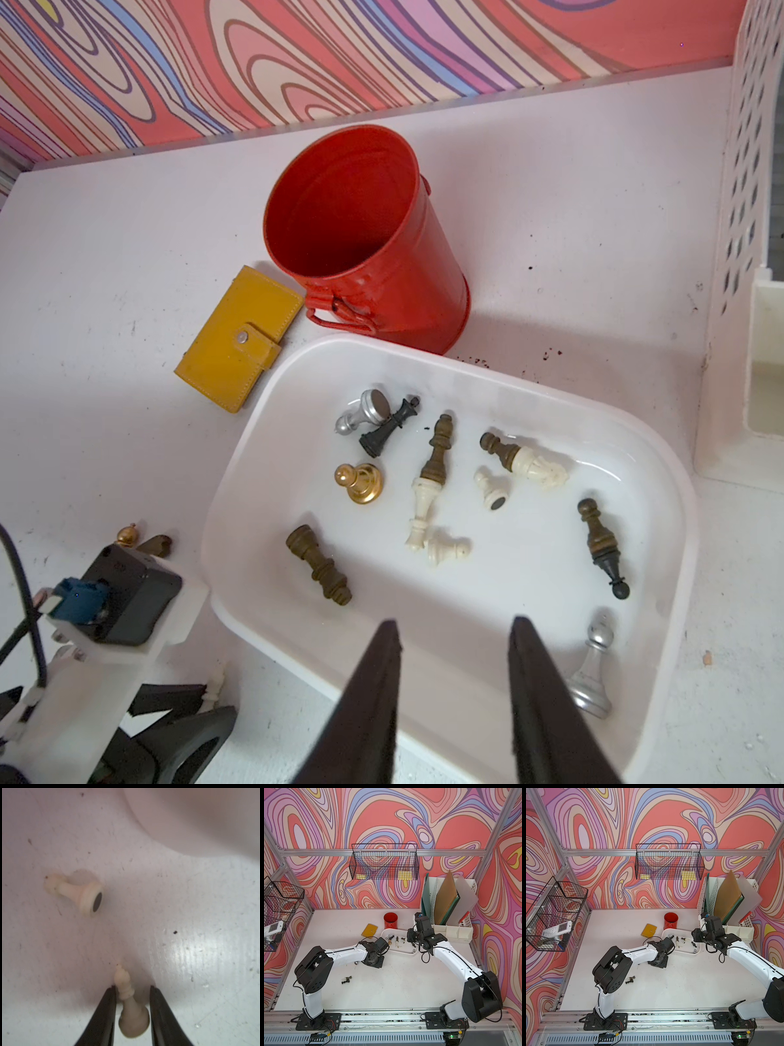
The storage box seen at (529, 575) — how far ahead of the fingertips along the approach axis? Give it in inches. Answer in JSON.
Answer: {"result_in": 4.9}
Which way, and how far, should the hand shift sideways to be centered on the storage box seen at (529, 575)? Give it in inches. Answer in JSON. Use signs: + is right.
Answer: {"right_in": 1.6}
